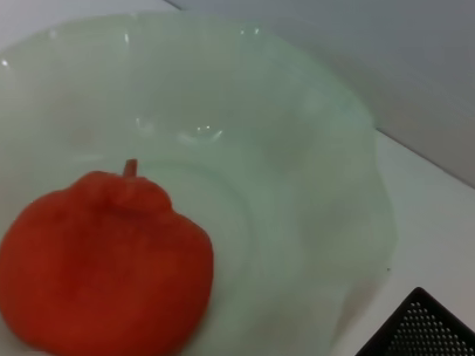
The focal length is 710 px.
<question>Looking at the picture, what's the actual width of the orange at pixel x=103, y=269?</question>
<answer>Maybe 8.5 centimetres.</answer>
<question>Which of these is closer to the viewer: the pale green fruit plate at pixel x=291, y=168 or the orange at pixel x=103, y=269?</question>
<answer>I'd say the orange.</answer>
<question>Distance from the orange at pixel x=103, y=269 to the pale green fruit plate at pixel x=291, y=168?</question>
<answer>Close to 12.8 centimetres.</answer>
